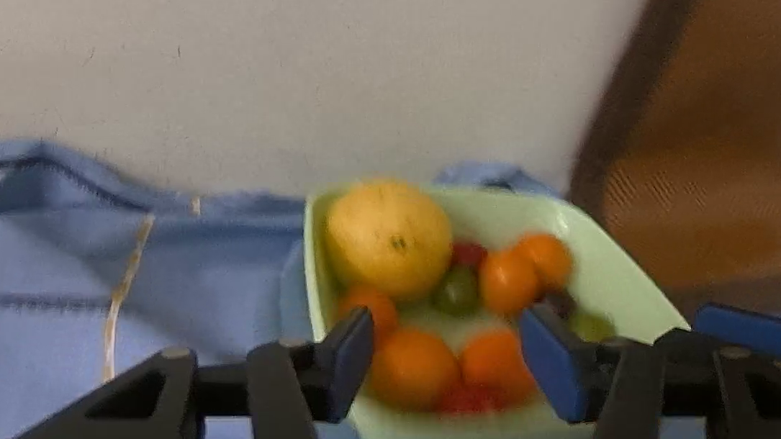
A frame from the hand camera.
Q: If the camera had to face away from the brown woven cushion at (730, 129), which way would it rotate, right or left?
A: Left
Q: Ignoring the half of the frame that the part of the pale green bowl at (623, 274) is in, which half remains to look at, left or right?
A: Left
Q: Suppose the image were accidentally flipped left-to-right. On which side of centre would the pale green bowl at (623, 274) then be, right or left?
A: Left
